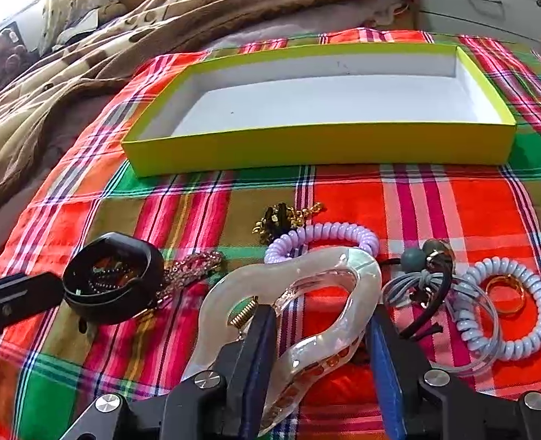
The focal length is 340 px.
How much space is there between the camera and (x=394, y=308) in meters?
0.140

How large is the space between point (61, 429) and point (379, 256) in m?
0.197

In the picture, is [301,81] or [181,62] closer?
[301,81]

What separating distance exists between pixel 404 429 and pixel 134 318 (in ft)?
0.500

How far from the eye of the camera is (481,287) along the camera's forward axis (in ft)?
0.451

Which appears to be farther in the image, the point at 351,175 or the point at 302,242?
the point at 351,175

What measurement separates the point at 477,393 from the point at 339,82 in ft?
0.958

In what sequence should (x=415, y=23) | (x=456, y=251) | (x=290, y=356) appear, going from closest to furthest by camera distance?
1. (x=290, y=356)
2. (x=456, y=251)
3. (x=415, y=23)

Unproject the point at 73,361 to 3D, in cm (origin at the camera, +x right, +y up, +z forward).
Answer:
(-11.6, -7.7, 15.6)

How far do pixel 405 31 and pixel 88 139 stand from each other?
1.334 feet

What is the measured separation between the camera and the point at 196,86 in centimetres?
34.0

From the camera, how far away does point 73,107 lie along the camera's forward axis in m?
0.479

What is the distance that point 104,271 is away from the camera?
0.185m

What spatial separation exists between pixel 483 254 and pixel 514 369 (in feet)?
0.211

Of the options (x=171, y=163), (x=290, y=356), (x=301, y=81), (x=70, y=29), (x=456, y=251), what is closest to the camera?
(x=290, y=356)

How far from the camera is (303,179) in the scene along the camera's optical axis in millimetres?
213

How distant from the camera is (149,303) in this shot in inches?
6.18

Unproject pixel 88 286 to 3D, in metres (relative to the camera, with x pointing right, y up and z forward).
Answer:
(-0.108, -0.037, 0.174)

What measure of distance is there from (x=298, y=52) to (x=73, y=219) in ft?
0.836

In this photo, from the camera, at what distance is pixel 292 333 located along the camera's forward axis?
5.69 inches

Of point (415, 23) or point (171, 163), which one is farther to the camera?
point (415, 23)

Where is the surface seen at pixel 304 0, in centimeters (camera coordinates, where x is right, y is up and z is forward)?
(5.5, 46.4, 60.1)

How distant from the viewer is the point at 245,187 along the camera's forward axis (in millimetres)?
216
